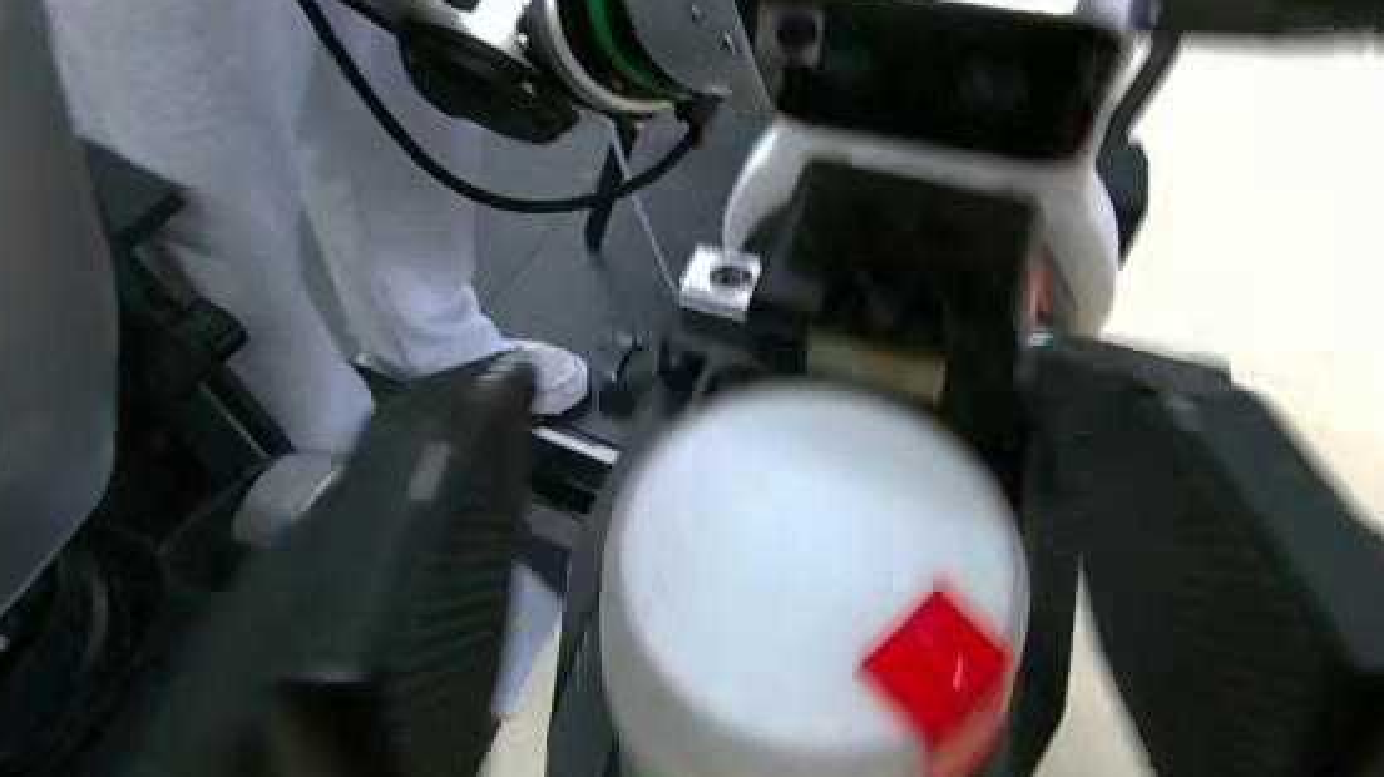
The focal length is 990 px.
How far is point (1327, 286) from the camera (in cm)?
38.0
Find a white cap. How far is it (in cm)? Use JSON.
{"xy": [818, 567], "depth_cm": 8.9}
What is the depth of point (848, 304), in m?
0.132
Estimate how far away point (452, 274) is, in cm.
112.1
